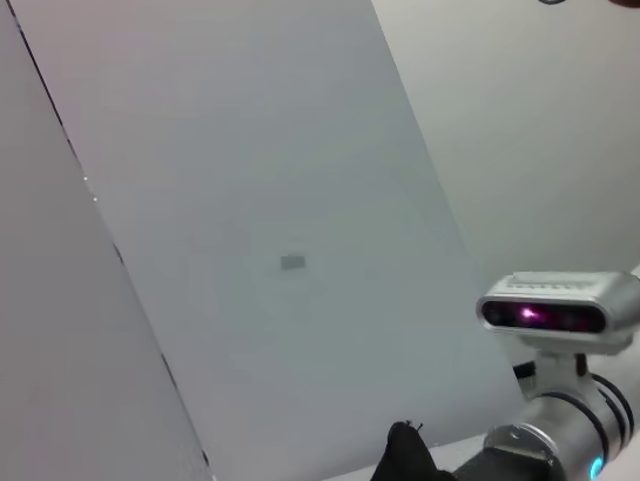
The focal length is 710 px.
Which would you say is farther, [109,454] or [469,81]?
[469,81]

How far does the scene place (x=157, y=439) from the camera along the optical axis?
0.839 m

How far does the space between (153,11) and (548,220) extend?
4.868ft

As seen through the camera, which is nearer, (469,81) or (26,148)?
(26,148)

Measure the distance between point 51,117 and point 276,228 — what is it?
11.58 inches

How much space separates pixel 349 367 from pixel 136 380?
0.255 meters

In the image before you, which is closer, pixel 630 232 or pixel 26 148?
pixel 26 148

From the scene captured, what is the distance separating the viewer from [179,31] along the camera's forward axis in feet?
2.740

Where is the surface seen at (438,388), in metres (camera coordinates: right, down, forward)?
(0.145, 0.182, 0.880)

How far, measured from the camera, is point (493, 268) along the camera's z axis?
2.068 meters

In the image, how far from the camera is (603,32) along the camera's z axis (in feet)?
6.348

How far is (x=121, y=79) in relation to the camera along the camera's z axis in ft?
2.776

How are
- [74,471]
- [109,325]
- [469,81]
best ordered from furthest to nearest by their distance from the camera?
1. [469,81]
2. [109,325]
3. [74,471]

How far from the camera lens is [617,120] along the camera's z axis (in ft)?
6.486

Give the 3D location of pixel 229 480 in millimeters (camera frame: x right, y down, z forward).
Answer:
(-114, 304, 911)

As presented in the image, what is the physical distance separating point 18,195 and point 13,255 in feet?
0.234

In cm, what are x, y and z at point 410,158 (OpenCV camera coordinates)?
(10.7, -9.8, 84.8)

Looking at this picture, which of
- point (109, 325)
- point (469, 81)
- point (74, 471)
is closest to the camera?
point (74, 471)

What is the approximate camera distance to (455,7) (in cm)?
193.9

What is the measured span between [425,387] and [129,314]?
1.217 ft

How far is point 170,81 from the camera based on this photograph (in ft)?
2.771

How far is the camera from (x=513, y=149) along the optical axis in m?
2.007

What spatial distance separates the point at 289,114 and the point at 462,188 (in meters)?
1.269
